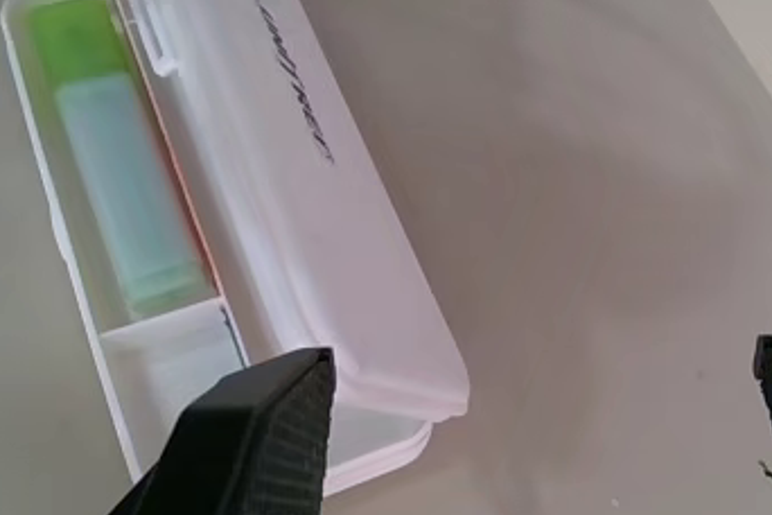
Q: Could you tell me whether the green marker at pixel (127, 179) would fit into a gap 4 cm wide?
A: yes
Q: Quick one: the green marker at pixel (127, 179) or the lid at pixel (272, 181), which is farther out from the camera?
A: The green marker is the more distant one.
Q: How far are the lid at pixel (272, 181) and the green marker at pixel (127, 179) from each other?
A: I'd say 11.5 cm.
